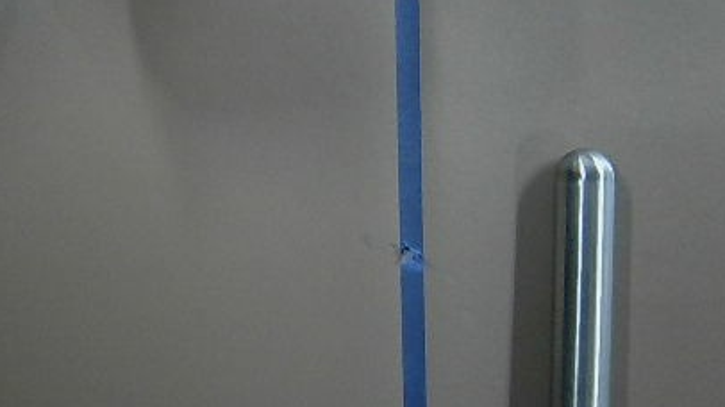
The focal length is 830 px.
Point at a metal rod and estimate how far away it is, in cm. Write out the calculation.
Pixel: (584, 307)
Endpoints: (559, 351), (611, 352)
Size in the image = sqrt((611 - 559)^2 + (352 - 351)^2) = 52 px
Real size ≈ 2.1 cm
Depth = focal length * real size / size in the image = 830 * 2.1 / 52 = 33.5 cm
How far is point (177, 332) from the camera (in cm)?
35.6
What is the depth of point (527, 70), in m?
0.347
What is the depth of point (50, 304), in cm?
35.6
